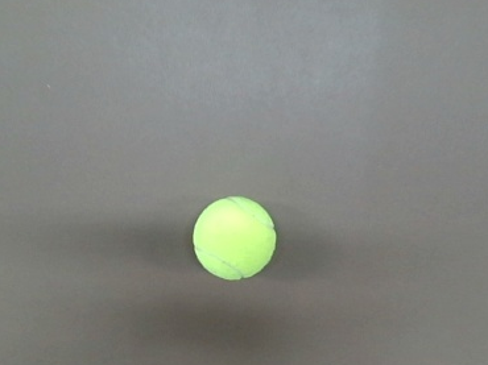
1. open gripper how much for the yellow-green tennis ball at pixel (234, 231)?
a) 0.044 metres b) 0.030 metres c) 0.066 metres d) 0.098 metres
c)
